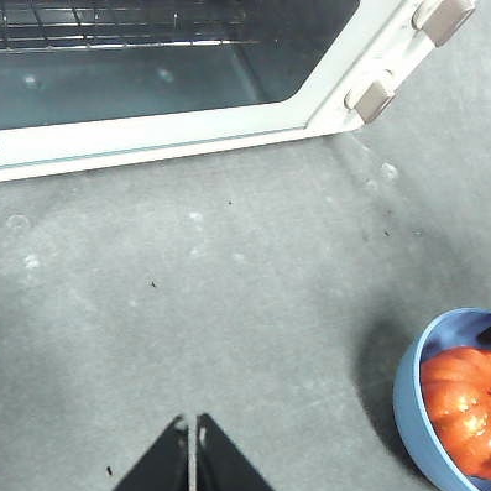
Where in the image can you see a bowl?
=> 432,447
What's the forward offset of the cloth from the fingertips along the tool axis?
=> No cloth in view, so I can't say.
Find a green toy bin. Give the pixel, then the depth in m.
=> I can't spot any green toy bin.
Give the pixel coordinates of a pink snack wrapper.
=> I can't answer that: there isn't a pink snack wrapper in the photo.
